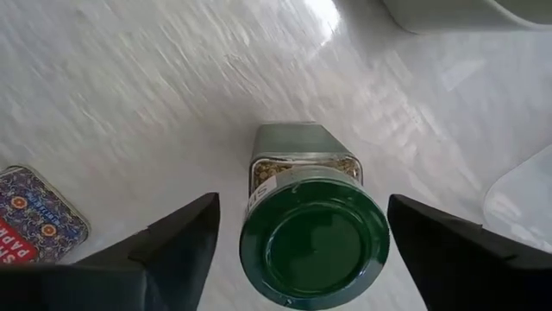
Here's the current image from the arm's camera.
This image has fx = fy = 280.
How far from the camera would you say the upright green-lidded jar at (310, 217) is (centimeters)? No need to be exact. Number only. 8
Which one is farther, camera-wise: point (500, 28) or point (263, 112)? point (263, 112)
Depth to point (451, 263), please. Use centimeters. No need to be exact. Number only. 7
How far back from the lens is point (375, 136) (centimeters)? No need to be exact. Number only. 19
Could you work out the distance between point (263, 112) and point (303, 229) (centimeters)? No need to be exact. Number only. 11
